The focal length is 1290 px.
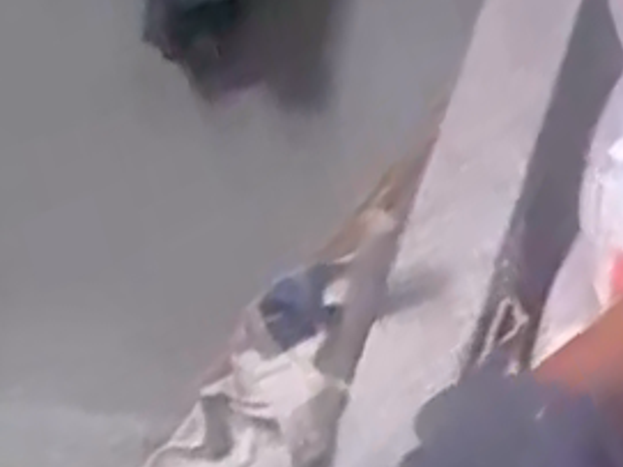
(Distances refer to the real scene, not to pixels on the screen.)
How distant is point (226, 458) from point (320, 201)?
43.4cm

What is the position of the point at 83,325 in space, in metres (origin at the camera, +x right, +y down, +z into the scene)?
(-0.229, 0.093, 1.293)

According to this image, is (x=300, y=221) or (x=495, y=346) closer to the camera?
(x=495, y=346)

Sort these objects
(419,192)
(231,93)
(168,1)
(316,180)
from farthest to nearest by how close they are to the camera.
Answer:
1. (316,180)
2. (231,93)
3. (168,1)
4. (419,192)

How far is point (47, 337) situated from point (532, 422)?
955 millimetres

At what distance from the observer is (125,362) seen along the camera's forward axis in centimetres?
133.2

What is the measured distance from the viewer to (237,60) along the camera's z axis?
1.20m

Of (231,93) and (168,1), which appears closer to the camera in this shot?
(168,1)

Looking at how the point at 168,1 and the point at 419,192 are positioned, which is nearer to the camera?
the point at 419,192

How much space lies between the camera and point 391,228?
98.6cm

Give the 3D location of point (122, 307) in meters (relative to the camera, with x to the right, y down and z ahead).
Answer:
(-0.190, 0.074, 1.298)

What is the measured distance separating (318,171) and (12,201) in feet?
1.16

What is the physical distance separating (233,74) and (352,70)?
0.20 metres

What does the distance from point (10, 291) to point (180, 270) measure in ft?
0.59

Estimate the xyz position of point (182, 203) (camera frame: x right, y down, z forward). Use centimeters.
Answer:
(-12.5, -2.9, 125.4)

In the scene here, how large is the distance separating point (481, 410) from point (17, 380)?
972 millimetres

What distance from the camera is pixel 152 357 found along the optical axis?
1338 mm

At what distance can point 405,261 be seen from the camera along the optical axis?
972mm

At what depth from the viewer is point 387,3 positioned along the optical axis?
1390mm

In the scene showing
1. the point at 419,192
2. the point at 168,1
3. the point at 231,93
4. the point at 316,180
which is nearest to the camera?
the point at 419,192

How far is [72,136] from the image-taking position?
1.15 m

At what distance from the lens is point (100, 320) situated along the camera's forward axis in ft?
4.20

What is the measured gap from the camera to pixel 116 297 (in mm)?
1290
